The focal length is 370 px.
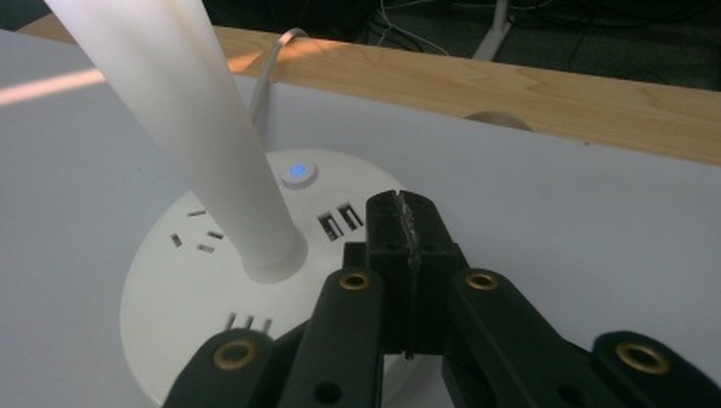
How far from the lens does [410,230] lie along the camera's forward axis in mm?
85

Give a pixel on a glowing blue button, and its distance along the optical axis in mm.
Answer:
(298, 174), 157 mm

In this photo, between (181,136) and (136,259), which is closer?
(181,136)

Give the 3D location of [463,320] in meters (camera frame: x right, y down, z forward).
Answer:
(0.018, 0.021, 0.066)

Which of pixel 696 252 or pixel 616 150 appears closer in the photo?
pixel 696 252

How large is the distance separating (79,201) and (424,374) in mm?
207

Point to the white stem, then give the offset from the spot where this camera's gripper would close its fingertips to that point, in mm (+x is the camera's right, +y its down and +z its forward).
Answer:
(187, 128), offset (-45, -22, -35)

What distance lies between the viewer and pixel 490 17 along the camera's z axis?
1532mm

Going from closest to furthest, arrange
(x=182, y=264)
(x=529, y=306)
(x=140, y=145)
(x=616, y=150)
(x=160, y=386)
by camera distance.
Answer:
(x=529, y=306)
(x=160, y=386)
(x=182, y=264)
(x=616, y=150)
(x=140, y=145)

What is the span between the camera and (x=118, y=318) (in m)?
0.159

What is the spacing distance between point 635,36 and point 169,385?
5.614 ft

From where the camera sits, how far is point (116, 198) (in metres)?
0.206

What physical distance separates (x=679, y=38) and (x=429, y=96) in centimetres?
152.9

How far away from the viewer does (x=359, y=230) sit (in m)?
0.139

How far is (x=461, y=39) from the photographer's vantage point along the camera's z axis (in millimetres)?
1454

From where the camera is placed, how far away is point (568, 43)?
4.347 ft

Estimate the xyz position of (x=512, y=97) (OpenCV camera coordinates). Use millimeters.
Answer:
(108, -75, 261)

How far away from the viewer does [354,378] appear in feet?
0.163

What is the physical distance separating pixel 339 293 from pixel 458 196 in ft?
0.418
